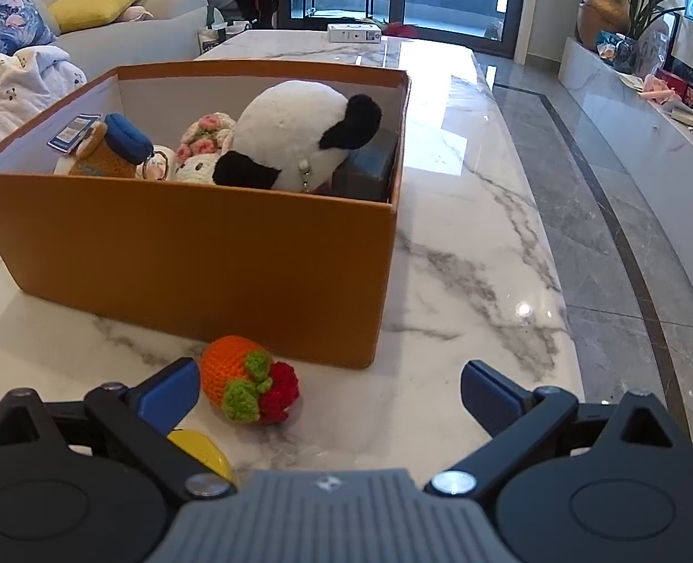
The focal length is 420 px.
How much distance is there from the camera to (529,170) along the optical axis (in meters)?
1.314

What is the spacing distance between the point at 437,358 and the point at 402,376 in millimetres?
28

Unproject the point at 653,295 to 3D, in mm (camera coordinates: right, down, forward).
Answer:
(812, 46, 892)

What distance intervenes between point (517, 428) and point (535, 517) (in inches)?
1.07

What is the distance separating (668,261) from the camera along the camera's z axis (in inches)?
39.03

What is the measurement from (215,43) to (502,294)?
1.546m

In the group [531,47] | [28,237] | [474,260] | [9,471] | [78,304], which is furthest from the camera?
[531,47]

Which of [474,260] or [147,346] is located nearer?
[147,346]

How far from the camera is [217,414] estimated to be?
227 mm

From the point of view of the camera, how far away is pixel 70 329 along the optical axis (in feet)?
0.846

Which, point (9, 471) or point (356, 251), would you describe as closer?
point (9, 471)

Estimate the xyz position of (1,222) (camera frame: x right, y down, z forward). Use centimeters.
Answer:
(-24.0, -3.8, 21.7)

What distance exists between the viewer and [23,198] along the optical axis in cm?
19.8

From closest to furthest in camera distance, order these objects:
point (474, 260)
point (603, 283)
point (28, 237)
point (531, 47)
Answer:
point (28, 237)
point (474, 260)
point (603, 283)
point (531, 47)

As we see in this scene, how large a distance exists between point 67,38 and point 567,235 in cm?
174.6

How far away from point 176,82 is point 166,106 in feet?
0.097

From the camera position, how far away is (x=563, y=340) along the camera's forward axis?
27.7 cm

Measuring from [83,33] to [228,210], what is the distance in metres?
1.466

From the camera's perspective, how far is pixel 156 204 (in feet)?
0.610

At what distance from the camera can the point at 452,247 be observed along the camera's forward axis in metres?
0.342

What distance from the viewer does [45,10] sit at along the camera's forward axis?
0.992m

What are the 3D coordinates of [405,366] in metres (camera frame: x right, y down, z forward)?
(0.037, 0.053, 0.259)

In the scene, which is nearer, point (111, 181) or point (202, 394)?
point (111, 181)
